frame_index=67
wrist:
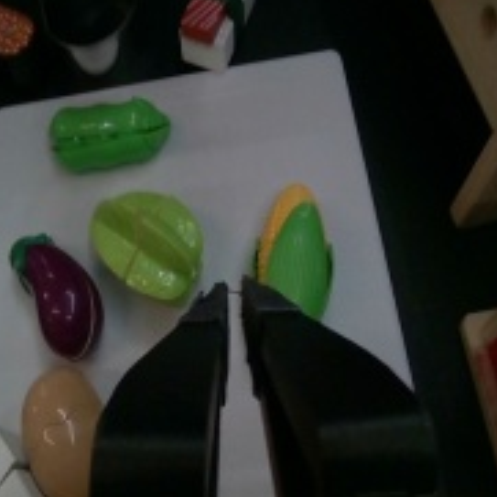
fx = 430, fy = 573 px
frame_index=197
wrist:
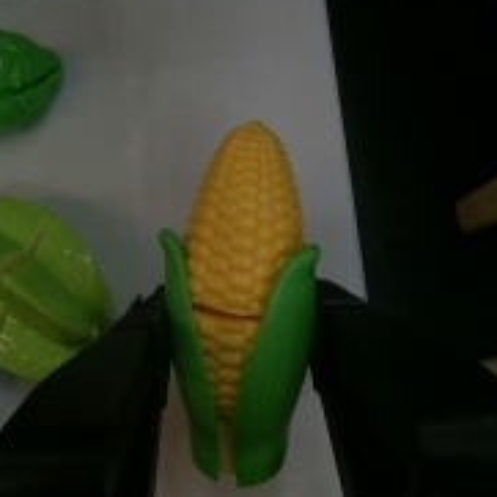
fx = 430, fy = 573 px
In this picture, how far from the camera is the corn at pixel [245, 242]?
About 11.1 cm

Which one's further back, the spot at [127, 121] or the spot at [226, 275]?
The spot at [127, 121]

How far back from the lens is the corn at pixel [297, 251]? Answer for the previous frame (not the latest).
About 23.3 cm

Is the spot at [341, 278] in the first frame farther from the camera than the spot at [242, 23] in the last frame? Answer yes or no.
Yes

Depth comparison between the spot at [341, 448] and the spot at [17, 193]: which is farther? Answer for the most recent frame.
The spot at [17, 193]

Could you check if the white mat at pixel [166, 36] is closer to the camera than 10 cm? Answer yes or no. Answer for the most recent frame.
No

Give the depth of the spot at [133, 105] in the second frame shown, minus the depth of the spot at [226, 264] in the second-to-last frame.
-6.9 cm

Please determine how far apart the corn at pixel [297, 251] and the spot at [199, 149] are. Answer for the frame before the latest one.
About 11.4 cm

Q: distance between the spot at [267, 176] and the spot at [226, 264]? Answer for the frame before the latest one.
About 5.8 cm

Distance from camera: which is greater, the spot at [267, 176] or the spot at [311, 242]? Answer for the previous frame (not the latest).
The spot at [267, 176]

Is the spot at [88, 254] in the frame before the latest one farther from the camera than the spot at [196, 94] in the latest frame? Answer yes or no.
Yes

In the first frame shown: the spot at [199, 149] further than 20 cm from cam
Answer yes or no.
Yes

